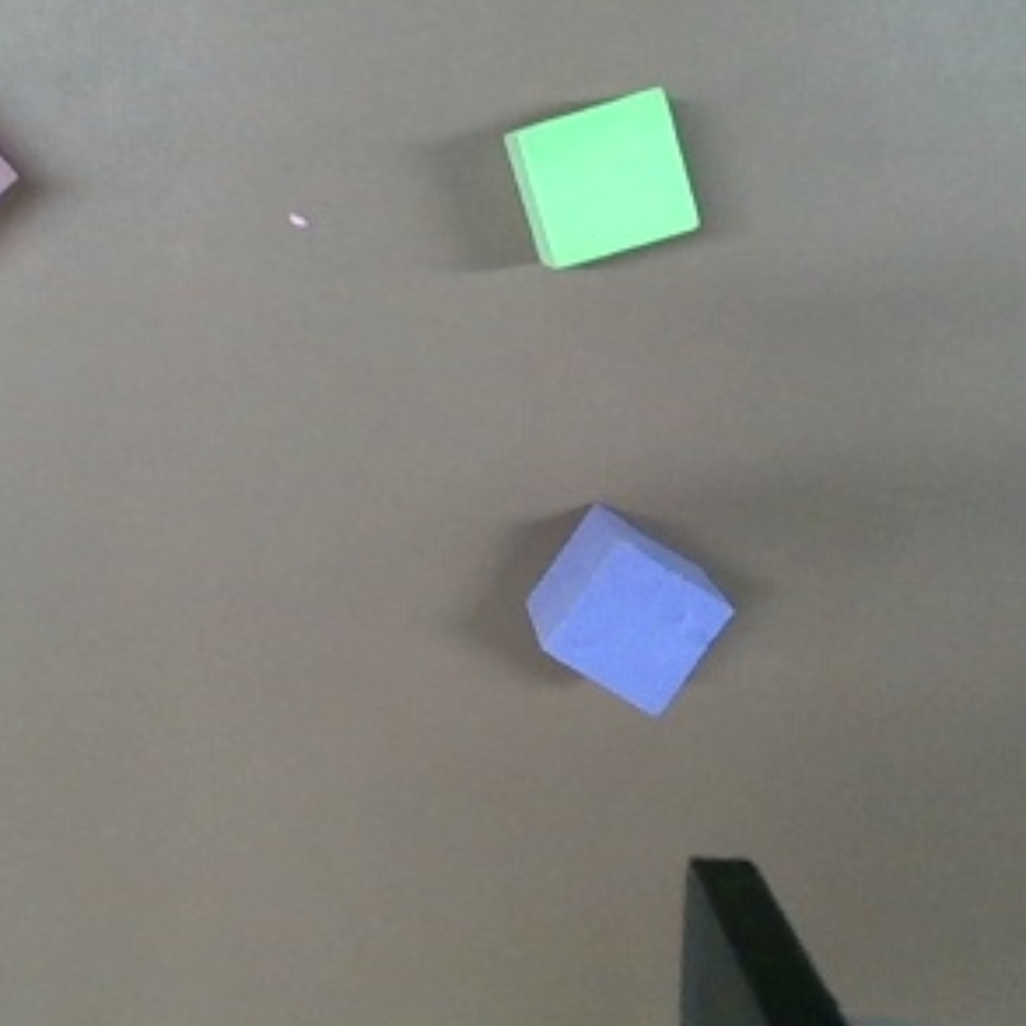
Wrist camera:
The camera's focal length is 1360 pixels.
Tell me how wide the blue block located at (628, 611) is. around 75 millimetres
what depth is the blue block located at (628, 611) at around 579 millimetres
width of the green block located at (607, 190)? around 66 millimetres
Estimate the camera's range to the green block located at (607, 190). around 548 millimetres
